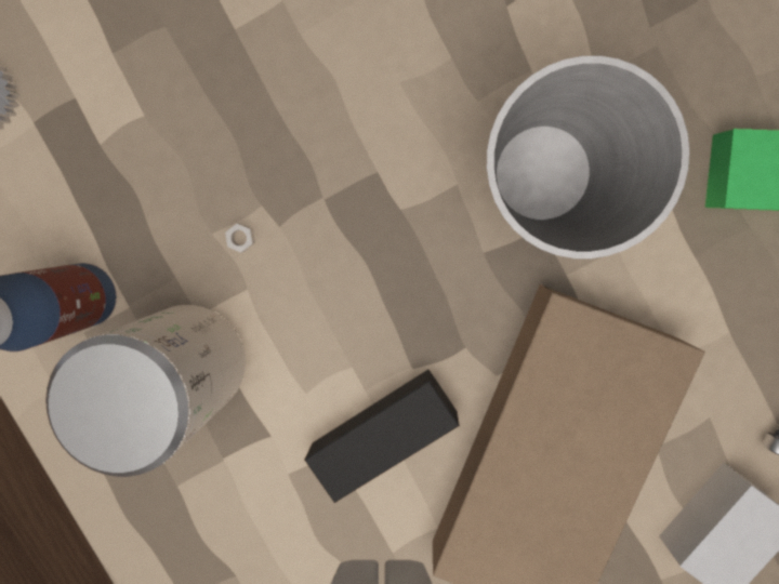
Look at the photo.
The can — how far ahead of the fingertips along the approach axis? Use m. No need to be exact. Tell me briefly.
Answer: The can: 0.21 m.
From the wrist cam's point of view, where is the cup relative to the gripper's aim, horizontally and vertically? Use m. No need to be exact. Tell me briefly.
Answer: Approximately 0.13 m to the right and 0.09 m up.
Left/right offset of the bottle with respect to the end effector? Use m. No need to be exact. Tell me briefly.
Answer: Around 0.18 m to the left.
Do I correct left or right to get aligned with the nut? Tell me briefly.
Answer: Pretty sure it's left.
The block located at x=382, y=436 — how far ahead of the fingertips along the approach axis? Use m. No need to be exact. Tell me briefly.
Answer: 0.28 m more.
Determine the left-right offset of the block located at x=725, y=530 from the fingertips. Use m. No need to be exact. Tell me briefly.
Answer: I'd say 0.21 m to the right.
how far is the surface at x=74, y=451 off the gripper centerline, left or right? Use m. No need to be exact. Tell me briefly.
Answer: About 0.16 m to the left.
